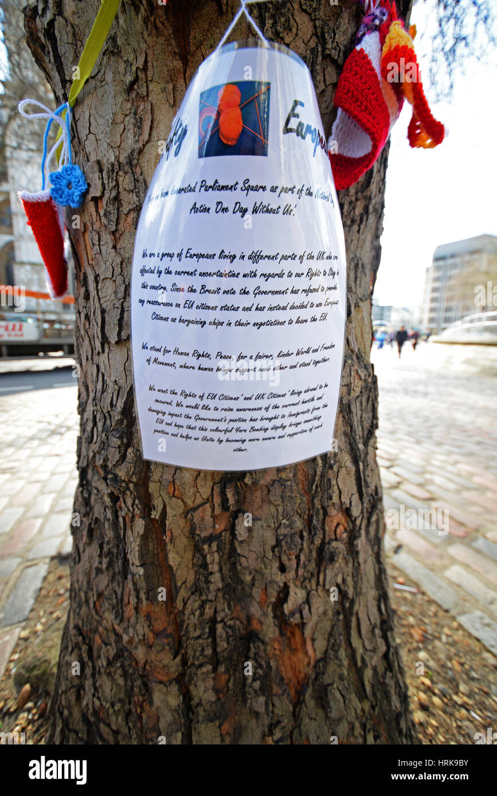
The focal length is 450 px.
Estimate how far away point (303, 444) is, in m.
0.353
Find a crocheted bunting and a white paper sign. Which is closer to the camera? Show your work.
Crocheted bunting: at (48, 237), depth ~ 39.2 cm
White paper sign: at (239, 275), depth ~ 29.9 cm
Comparison: 29.9 < 39.2
Closer: white paper sign
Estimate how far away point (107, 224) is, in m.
0.346
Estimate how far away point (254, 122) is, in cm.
29.0
